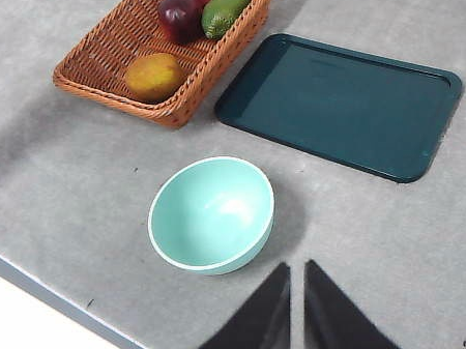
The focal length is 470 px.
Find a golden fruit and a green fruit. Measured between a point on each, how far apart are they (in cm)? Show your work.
Golden fruit: at (153, 76), depth ≈ 55.9 cm
Green fruit: at (226, 11), depth ≈ 60.0 cm
Gap in the image plane ≈ 12.1 cm
Depth gap = 60.0 - 55.9 = 4.1 cm
Total distance = sqrt(gap in the image plane^2 + depth gap^2) = sqrt(12.1^2 + 4.1^2) = 12.8 cm
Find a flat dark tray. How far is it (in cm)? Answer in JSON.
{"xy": [339, 105], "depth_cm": 55.6}
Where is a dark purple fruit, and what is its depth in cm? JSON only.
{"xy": [180, 17], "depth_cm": 60.7}
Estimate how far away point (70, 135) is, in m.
0.597
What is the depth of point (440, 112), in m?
0.521
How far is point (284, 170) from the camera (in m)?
0.516
